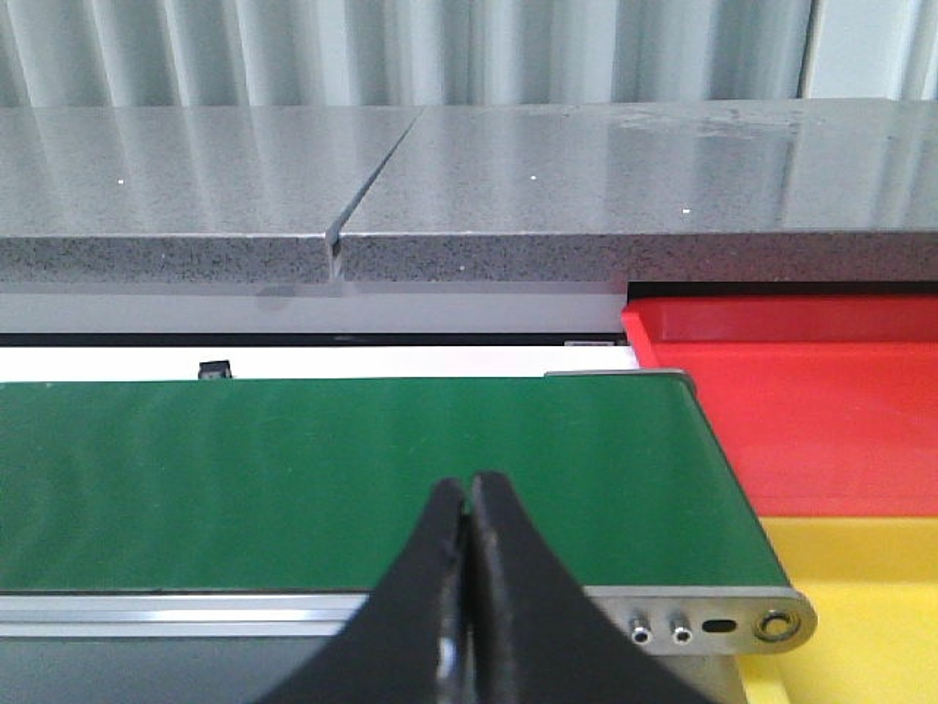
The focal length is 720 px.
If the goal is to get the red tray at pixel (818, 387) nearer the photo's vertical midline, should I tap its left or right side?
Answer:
right
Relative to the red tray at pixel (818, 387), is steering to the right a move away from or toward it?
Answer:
toward
